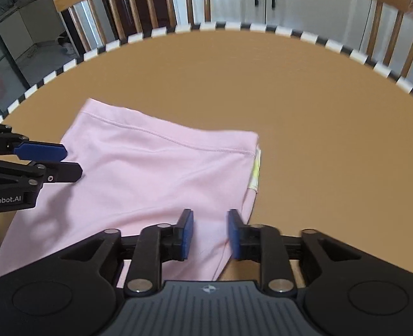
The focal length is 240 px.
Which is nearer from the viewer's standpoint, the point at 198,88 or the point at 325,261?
the point at 325,261

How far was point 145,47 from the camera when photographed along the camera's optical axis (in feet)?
1.140

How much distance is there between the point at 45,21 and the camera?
2013 millimetres

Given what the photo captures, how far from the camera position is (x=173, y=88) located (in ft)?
0.916

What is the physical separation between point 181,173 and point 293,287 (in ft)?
0.456

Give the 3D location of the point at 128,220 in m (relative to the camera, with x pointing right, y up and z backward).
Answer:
(-0.056, -0.038, -0.163)

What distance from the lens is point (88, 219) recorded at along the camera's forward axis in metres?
0.179

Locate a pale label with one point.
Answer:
[255,171]

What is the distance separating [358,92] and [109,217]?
1.023 feet

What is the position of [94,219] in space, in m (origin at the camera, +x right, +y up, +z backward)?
(-0.090, -0.041, -0.174)

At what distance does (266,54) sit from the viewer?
0.992 feet

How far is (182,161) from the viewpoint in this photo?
0.196m

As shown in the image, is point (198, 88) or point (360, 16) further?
point (360, 16)

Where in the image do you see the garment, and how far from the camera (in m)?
[155, 175], 0.194 m

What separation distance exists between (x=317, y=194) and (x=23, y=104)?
462 millimetres

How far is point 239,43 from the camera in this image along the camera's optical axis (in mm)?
324

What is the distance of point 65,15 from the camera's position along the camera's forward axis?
1502 mm

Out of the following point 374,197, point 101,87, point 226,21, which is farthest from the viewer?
point 226,21

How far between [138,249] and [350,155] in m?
0.213
